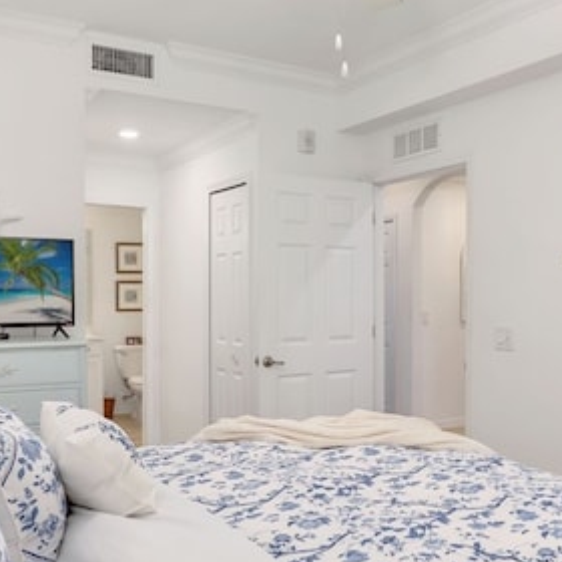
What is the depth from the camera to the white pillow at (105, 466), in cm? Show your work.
Edges: (60, 401), (127, 516)
Real span across the view ~ 30.4 cm
Apparent span = sqrt((127 - 60)**2 + (516 - 401)**2) = 133 px
Focal length ~ 710 px
Depth = focal length * real span / apparent span = 710 * 30.4 / 133 = 162.3 cm
